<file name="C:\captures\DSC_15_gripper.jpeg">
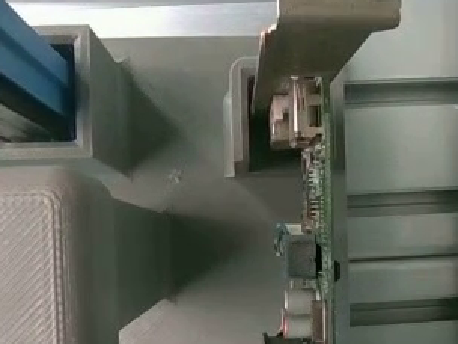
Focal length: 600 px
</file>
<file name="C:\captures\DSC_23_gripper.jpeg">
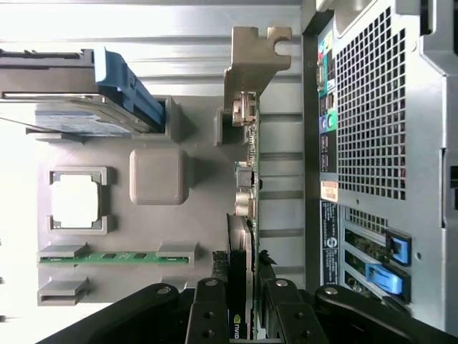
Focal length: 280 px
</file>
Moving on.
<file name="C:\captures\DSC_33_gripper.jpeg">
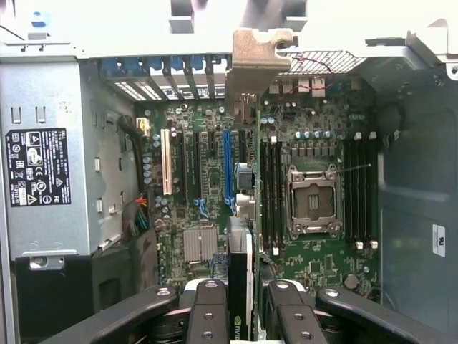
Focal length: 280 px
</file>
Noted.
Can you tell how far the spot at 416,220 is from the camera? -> 316 mm.
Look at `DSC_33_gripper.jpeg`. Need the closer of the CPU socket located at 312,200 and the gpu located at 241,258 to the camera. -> The gpu.
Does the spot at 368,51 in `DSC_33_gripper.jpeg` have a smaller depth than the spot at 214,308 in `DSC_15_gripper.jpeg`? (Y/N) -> N.
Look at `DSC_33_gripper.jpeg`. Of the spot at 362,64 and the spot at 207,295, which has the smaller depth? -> The spot at 207,295.
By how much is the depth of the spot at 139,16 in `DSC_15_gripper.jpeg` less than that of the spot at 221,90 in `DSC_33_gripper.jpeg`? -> 112 mm.
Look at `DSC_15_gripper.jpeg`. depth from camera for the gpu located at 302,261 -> 137 mm.
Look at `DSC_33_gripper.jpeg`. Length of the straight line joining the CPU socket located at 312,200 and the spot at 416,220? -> 121 mm.
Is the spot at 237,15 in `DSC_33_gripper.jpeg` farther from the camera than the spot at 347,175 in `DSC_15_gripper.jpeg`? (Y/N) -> Y.
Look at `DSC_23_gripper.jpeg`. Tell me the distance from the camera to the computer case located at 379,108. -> 174 mm.
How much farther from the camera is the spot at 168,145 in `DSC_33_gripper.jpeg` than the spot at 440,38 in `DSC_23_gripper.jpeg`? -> 233 mm.
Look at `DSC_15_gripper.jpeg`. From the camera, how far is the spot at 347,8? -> 92 mm.
